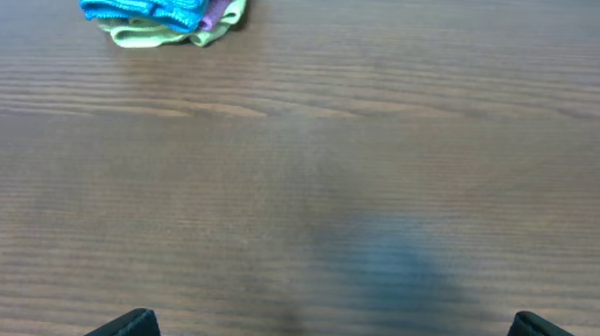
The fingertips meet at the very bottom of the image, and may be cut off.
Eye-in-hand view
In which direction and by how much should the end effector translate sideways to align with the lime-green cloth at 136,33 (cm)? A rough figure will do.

18 cm left

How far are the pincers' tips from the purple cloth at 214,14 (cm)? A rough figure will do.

34 cm

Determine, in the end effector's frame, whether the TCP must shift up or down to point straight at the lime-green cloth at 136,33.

up

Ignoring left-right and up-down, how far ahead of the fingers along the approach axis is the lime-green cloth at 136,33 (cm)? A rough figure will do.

30 cm

